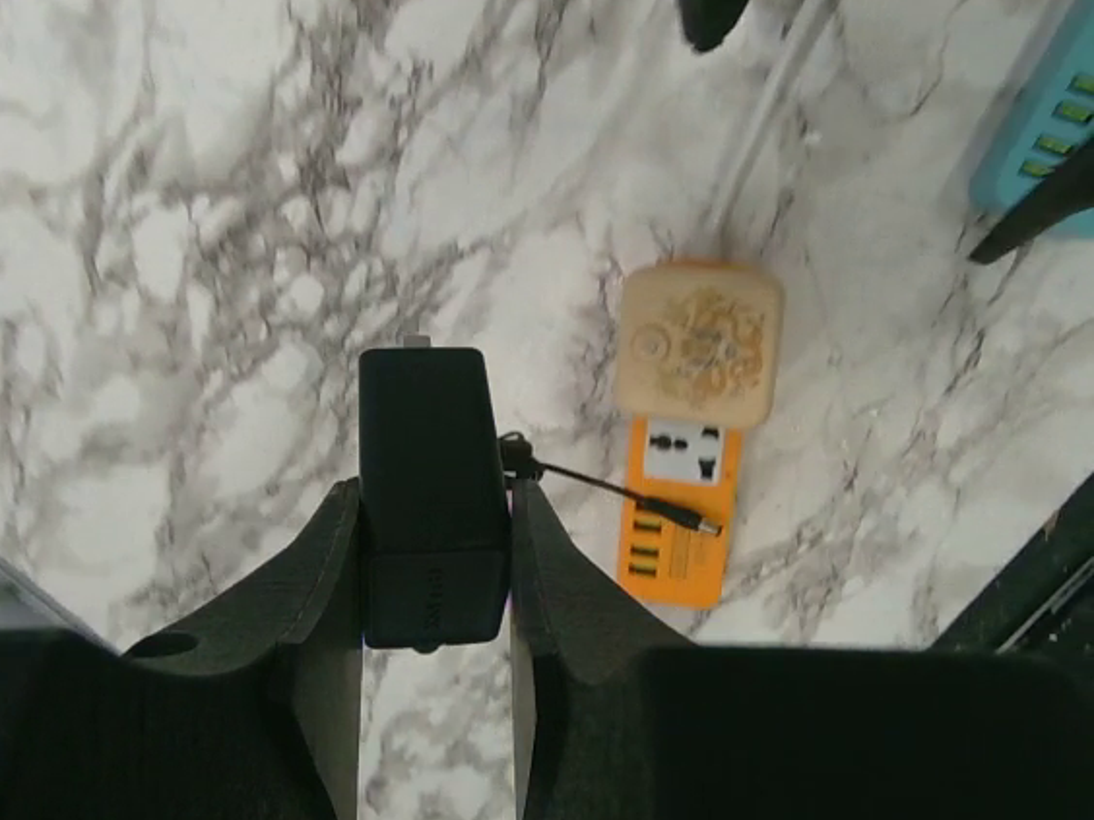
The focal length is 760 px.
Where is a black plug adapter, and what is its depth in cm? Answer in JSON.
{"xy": [437, 534], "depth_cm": 12.7}
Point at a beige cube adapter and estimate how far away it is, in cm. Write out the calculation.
Pixel: (699, 320)
Endpoints: (690, 420), (706, 262)
Span in the image = √((706 - 690)² + (420 - 262)²) = 159 px
Real span ≈ 5.7 cm
Distance = focal length · real span / span in the image = 760 · 5.7 / 159 = 27.2 cm
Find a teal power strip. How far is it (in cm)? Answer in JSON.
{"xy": [1048, 123], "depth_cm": 27.7}
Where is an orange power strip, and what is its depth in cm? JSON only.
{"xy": [681, 462], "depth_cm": 34.3}
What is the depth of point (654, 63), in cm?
34.2
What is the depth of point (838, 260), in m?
0.335
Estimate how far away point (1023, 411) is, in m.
0.325
